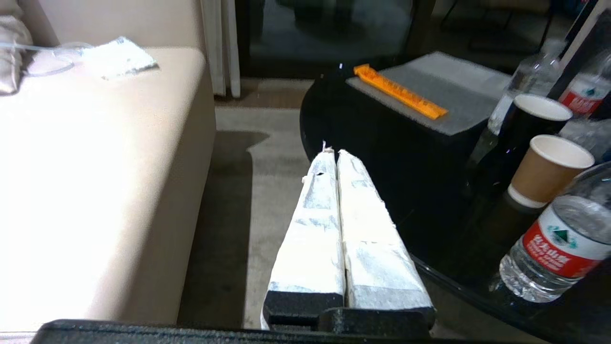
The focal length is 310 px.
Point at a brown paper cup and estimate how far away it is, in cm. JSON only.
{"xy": [554, 160], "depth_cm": 43.0}
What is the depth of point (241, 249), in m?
0.900
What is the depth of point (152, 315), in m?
0.444
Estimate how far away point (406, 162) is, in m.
0.560
